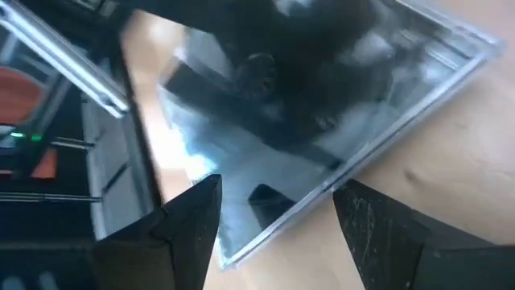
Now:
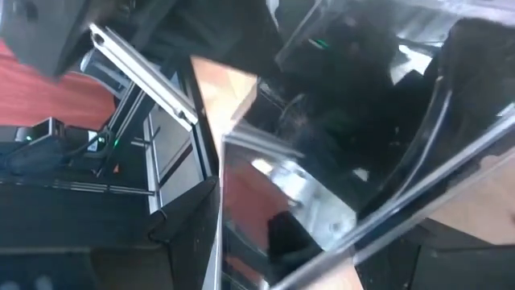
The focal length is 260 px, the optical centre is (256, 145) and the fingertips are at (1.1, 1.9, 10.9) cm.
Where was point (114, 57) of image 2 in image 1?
[27, 38]
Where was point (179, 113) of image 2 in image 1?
[106, 100]
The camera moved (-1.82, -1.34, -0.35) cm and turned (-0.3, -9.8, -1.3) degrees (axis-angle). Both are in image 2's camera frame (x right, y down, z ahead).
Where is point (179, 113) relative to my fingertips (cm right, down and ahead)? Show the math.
Same point in image 1: (106, 100)
Lens distortion: small
With the camera's turn undone = (106, 100) rotated by (0.3, 9.8, 1.3) degrees = (161, 99)
Parallax in x = 161 - 179 = -18 px
Pixels from centre = 161 - 256 = -95 px
Depth = (focal length * move right - pixels from centre * move ahead) / parallax = (260 * (-1.82) - (-95) * (-0.35)) / (-18) = (-473.2 - 33.25) / (-18) = -506.45 / (-18) = 28.1 cm
Right of the camera = (x - centre x) * depth / focal length = (179 - 256) * 28.1 / 260 = -8.3 cm
Down from the camera = (y - centre y) * depth / focal length = (113 - 145) * 28.1 / 260 = -3.5 cm
From the fingertips = (right, down, depth) - fingertips = (-8.3, -3.5, 28.1) - (1.1, 1.9, 10.9) = (-9.4, -5.4, 17.2) cm
Between the fingers? no
